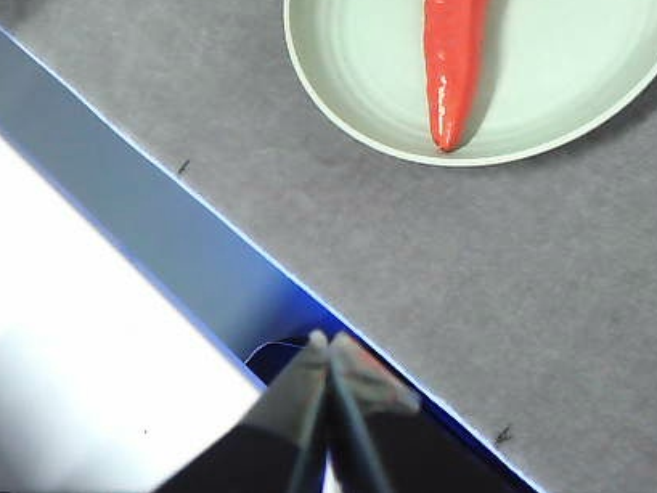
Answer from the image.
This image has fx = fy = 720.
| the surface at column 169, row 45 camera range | 42.5 cm |
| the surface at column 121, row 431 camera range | 37.1 cm |
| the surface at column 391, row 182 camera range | 36.0 cm |
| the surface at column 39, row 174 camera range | 43.4 cm |
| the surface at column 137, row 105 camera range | 42.0 cm |
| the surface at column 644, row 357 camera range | 30.5 cm |
